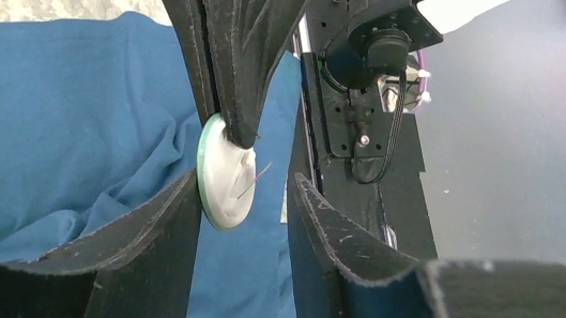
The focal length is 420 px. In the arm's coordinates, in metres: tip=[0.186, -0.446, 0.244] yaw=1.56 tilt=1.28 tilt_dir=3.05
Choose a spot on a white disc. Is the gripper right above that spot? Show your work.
White disc: at (225, 165)
Going straight down, the gripper lands at: (242, 182)
Gap right in the picture ≈ -0.008 m
Gap up in the picture ≈ 0.003 m
Picture right, in the arm's axes = (cos(yaw), sin(yaw)) = (cos(1.56), sin(1.56)) = (0.011, 1.000)
Picture up, in the arm's axes = (-sin(yaw), cos(yaw)) = (-1.000, 0.011)
Move = gap right · picture right + gap up · picture up = -0.008 · (0.011, 1.000) + 0.003 · (-1.000, 0.011) = (-0.003, -0.008) m
New position = tip + move = (0.186, -0.446) + (-0.003, -0.008) = (0.183, -0.454) m
Length of the move = √((-0.003)² + (-0.008)²) = 0.009 m
Lined up (within 0.02 m)? 0.009 < 0.02, so yes
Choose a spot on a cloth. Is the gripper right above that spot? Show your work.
Cloth: at (56, 125)
Going straight down, the gripper lands at: (242, 182)
Gap right in the picture ≈ -0.113 m
Gap up in the picture ≈ 0.093 m
Picture right, in the arm's axes = (cos(yaw), sin(yaw)) = (cos(1.56), sin(1.56)) = (0.011, 1.000)
Picture up, in the arm's axes = (-sin(yaw), cos(yaw)) = (-1.000, 0.011)
Move = gap right · picture right + gap up · picture up = -0.113 · (0.011, 1.000) + 0.093 · (-1.000, 0.011) = (-0.094, -0.112) m
New position = tip + move = (0.186, -0.446) + (-0.094, -0.112) = (0.092, -0.558) m
Length of the move = √((-0.094)² + (-0.112)²) = 0.146 m
Lined up (within 0.02 m)? 0.146 ≥ 0.02, so no
